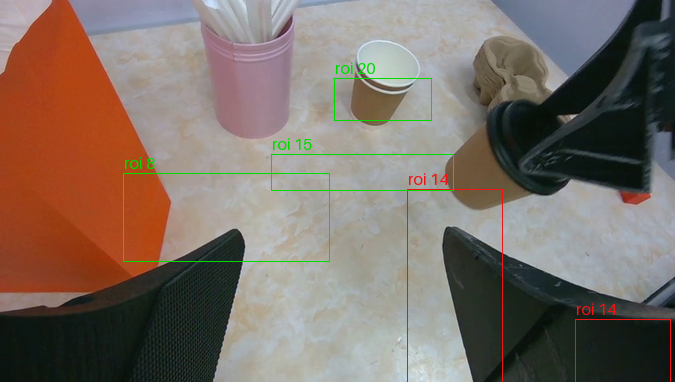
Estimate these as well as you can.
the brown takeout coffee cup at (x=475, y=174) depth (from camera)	314 millimeters
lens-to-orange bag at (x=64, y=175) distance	204 millimeters
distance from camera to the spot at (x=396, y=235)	453 millimeters
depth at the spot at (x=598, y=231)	520 millimeters
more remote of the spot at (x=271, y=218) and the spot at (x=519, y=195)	The spot at (x=271, y=218)
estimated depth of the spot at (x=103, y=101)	243 millimeters
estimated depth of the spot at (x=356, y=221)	453 millimeters
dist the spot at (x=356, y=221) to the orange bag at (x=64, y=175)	314 millimeters
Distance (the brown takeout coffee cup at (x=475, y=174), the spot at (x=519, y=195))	41 millimeters
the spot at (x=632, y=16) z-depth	238 millimeters
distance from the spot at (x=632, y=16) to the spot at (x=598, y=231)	385 millimeters
